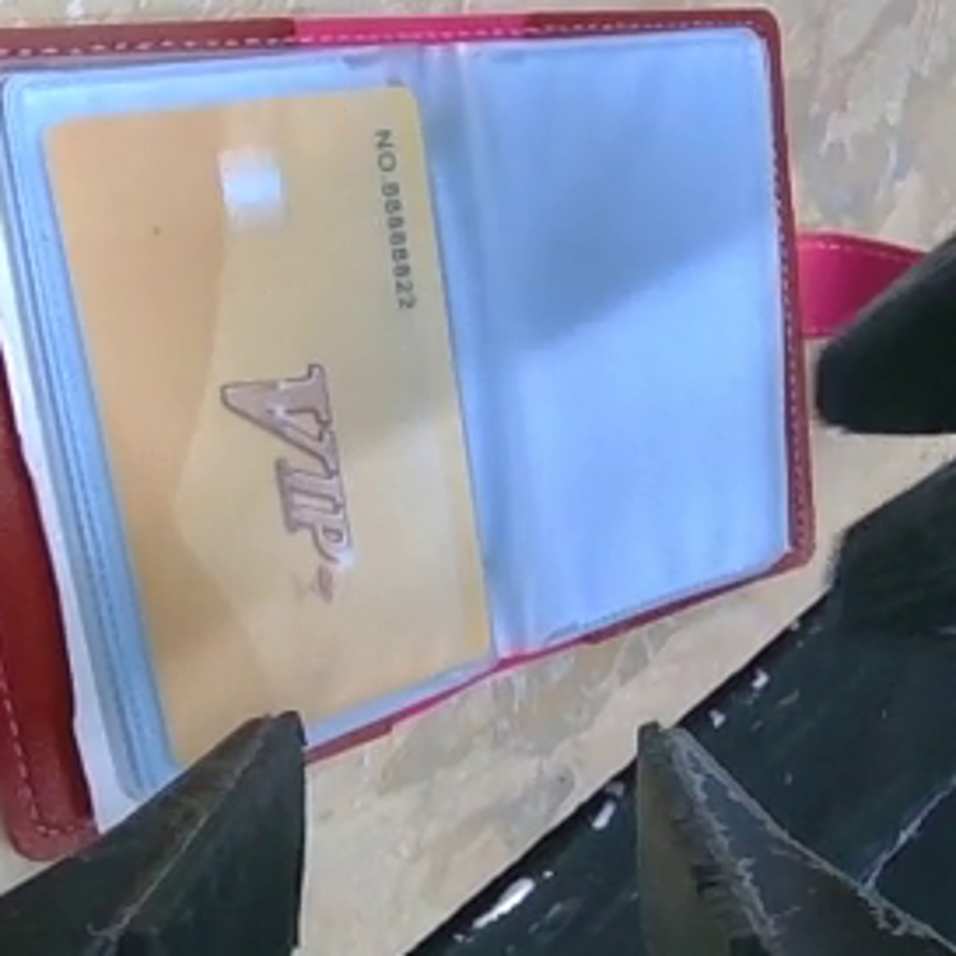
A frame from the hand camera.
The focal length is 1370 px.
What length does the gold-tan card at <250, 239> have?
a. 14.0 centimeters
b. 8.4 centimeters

b. 8.4 centimeters

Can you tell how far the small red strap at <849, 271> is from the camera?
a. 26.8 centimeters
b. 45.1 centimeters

a. 26.8 centimeters

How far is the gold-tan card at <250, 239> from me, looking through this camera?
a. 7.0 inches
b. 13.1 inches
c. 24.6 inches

a. 7.0 inches

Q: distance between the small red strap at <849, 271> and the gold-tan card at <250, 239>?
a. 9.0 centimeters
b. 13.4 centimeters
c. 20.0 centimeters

b. 13.4 centimeters

